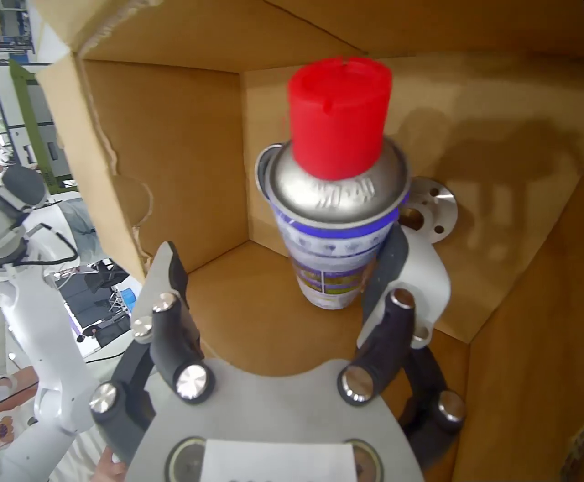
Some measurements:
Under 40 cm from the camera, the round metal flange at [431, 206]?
Yes
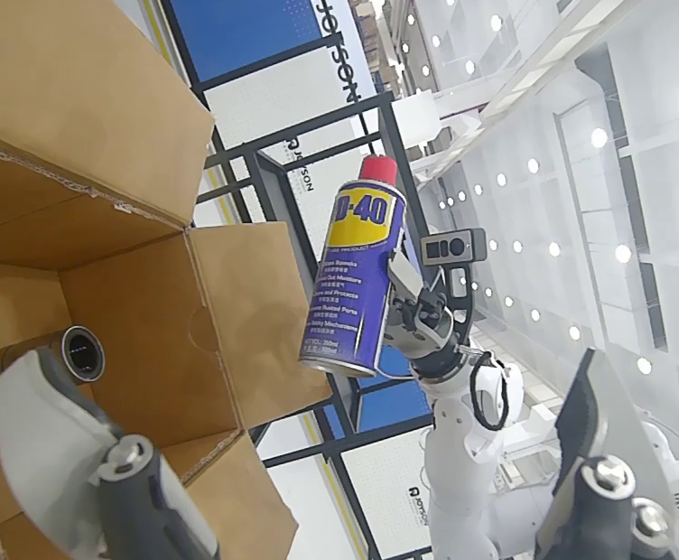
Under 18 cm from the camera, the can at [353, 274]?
No
